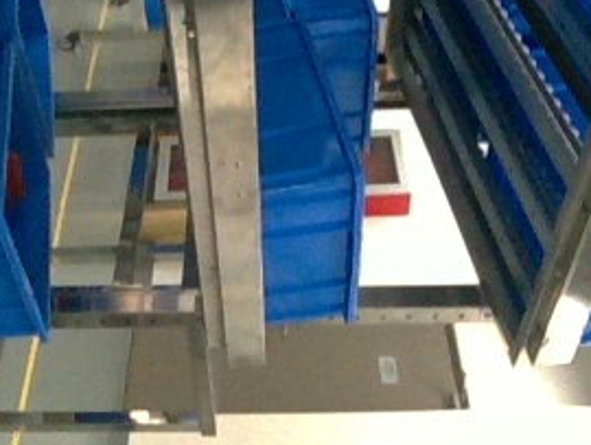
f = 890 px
Camera distance of the spot at pixel (235, 301), in feet? -> Somewhere near 4.9 feet.
Is the spot at pixel (226, 194) less than 2 feet out from the lens? -> no
Depth to the spot at pixel (298, 121), please. In feet, please. -> It's roughly 4.6 feet from the lens.
The spot at pixel (268, 286) — depth, in feet? -> The camera is 4.9 feet from the spot at pixel (268, 286).
Report the depth value at the spot at pixel (522, 163). In feet, please. -> About 5.4 feet from the camera.
How far away does the spot at pixel (543, 347) sit from the point where this was shot, in feet? -> 5.3 feet.
